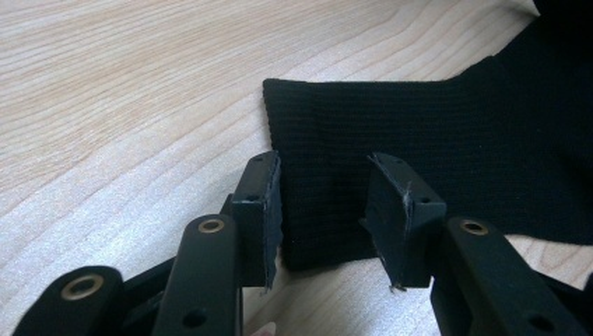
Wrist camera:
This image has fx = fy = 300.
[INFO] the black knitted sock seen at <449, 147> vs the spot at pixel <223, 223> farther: black knitted sock seen at <449, 147>
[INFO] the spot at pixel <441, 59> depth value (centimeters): 15.4
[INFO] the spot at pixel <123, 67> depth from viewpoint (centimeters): 12.8
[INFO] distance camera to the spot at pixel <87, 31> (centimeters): 13.3
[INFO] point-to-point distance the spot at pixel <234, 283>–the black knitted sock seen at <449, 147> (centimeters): 10.6
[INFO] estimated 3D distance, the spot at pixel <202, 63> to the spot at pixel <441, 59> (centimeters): 11.8
